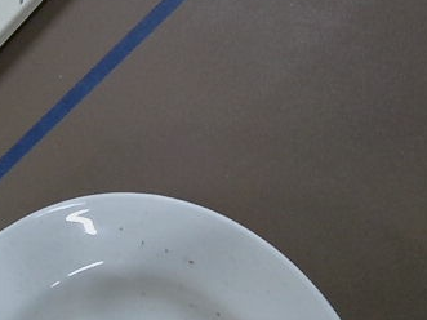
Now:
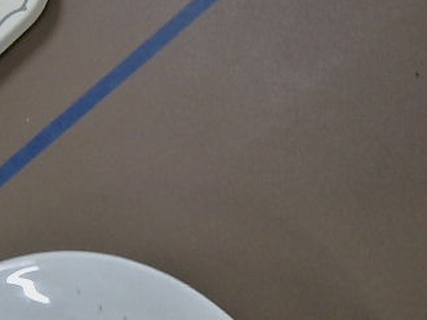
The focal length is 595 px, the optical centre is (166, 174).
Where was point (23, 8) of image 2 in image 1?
out of view
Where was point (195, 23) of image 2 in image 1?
out of view
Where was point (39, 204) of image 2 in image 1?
[78, 154]
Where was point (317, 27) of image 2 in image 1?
out of view
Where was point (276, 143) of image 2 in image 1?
[304, 80]
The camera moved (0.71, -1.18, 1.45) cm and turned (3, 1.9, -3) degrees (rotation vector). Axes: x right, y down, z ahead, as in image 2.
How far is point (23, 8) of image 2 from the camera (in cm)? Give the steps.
In image 1: out of view, so can't triangulate
Depth: about 33.8 cm
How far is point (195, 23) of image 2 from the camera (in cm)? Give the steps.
In image 1: out of view, so can't triangulate
Depth: about 30.0 cm
